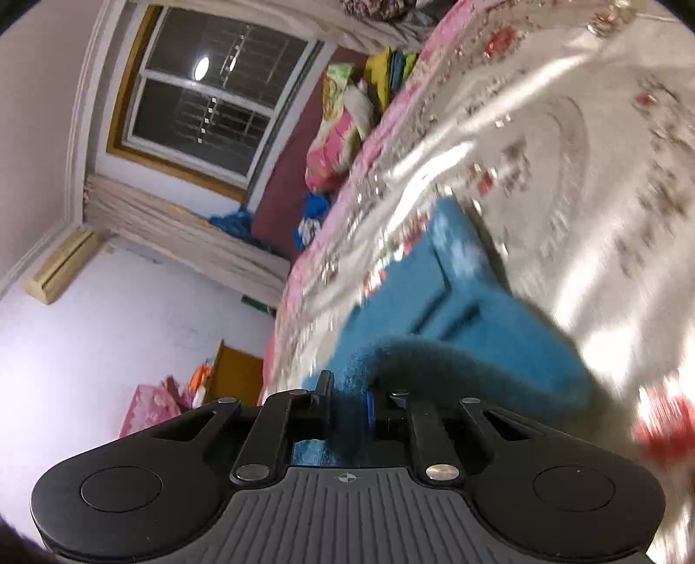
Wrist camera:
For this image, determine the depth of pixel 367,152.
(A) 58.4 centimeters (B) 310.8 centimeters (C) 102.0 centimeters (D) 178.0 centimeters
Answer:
C
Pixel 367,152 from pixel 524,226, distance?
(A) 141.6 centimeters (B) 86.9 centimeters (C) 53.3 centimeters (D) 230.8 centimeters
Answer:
B
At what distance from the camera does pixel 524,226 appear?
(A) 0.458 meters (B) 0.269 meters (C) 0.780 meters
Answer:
B
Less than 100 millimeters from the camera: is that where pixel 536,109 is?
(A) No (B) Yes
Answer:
A
